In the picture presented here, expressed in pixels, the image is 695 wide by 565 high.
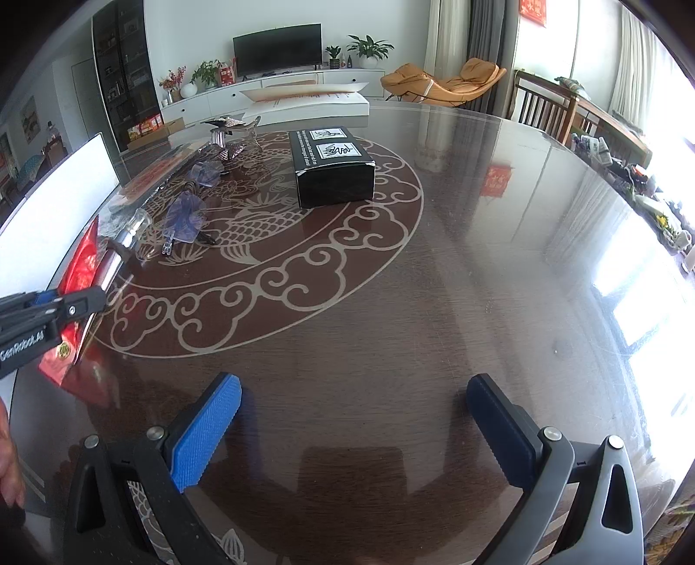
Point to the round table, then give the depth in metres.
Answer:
[478,261], 0.160 metres

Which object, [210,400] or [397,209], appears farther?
[397,209]

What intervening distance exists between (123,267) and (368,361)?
209mm

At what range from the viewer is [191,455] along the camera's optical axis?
0.203ft

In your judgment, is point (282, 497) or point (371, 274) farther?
point (371, 274)

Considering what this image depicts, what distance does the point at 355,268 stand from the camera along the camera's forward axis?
0.155 metres

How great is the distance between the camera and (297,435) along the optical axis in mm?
100

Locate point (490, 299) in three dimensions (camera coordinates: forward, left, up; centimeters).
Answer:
(14.2, -8.1, -0.1)

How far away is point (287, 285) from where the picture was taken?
0.483 feet

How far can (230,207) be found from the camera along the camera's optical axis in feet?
0.647

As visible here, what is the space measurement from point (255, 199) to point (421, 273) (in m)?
0.148

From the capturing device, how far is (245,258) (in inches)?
6.31

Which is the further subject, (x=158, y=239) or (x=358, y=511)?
(x=158, y=239)

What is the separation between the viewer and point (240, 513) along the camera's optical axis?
77mm

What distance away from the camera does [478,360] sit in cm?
11.9

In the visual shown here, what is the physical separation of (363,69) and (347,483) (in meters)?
2.928

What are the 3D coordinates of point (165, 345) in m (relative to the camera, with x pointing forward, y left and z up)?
(0.122, 0.105, -0.027)

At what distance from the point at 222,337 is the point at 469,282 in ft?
0.467
